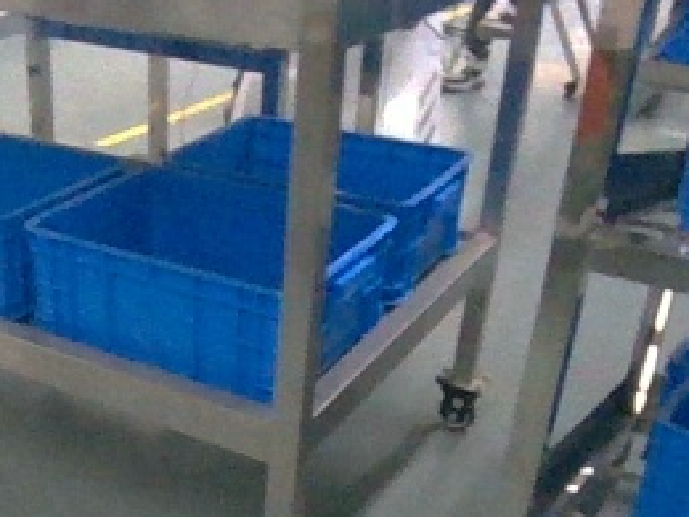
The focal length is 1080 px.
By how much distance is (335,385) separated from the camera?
1415 millimetres

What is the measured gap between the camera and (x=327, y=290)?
53.88 inches

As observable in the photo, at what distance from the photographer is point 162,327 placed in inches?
55.05

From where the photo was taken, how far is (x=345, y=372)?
144.8cm

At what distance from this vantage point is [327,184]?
1189 millimetres

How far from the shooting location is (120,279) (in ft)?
4.611

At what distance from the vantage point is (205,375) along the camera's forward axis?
139.6cm

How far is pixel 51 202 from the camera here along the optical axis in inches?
62.58

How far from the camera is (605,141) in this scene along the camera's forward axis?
112.1 cm
